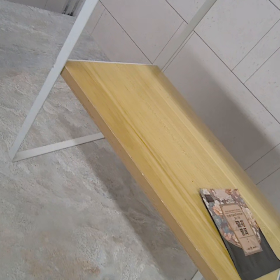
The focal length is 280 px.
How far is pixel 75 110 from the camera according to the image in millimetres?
534

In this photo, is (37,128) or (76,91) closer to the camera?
(76,91)

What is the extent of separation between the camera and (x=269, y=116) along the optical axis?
594 millimetres

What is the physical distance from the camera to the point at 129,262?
0.384 m

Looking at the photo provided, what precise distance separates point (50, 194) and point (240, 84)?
17.86 inches

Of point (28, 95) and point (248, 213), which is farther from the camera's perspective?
point (28, 95)

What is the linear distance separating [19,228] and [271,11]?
1.890ft

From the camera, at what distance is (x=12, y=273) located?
28.5 centimetres

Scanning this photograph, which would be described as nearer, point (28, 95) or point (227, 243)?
point (227, 243)

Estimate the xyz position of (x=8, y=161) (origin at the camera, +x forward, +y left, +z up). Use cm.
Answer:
(37.2, 18.3, -2.8)

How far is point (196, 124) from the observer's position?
1.295 feet

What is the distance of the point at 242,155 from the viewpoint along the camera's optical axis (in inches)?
25.04

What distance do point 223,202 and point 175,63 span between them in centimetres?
45.8

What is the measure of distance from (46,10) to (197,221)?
0.672 m

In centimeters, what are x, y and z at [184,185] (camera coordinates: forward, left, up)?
(28.2, -4.4, -4.3)

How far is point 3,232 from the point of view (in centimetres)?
30.8

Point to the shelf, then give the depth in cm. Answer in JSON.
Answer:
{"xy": [153, 126], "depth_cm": 31.8}

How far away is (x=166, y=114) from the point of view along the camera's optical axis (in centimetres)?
36.0
